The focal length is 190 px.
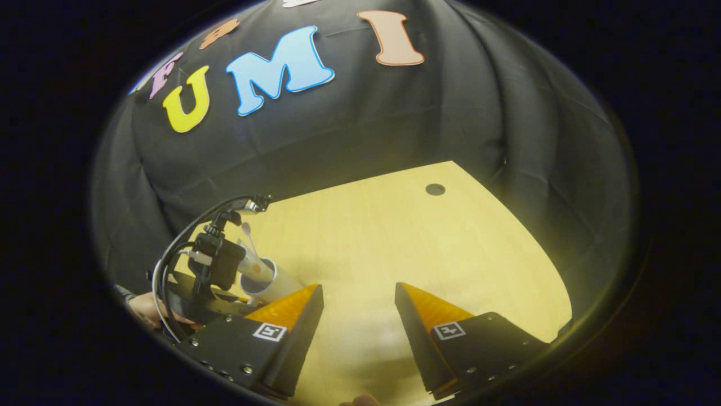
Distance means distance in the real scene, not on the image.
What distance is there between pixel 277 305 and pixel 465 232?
0.372 meters

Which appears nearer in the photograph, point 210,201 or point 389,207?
point 389,207

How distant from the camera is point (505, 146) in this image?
48.5 centimetres

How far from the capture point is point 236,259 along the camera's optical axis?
0.183 meters

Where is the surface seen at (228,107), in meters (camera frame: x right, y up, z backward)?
(-0.474, 0.407, -0.412)

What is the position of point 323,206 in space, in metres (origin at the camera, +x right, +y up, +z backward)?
(-0.114, 0.005, -0.532)

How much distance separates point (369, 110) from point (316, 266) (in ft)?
1.664

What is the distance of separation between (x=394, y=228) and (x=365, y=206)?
4.81 inches

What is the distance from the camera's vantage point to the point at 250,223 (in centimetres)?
54.5

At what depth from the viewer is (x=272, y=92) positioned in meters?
0.409

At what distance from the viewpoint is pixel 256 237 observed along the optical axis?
0.475 metres

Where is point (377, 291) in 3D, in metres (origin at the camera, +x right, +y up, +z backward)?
(0.028, -0.165, -0.284)

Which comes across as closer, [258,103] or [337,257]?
[337,257]

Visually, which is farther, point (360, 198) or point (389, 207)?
point (360, 198)

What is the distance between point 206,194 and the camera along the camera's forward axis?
60.7 cm

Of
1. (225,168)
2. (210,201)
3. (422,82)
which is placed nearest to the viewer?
(422,82)

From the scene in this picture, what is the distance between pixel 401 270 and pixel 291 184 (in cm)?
52.1

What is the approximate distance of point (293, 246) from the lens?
41.7cm

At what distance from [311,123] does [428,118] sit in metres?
0.382

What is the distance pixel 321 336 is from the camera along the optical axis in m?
0.222

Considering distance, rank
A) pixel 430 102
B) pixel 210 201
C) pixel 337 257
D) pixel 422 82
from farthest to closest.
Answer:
pixel 210 201, pixel 430 102, pixel 422 82, pixel 337 257

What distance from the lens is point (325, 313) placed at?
0.261 metres

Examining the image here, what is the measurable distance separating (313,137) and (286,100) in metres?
0.174
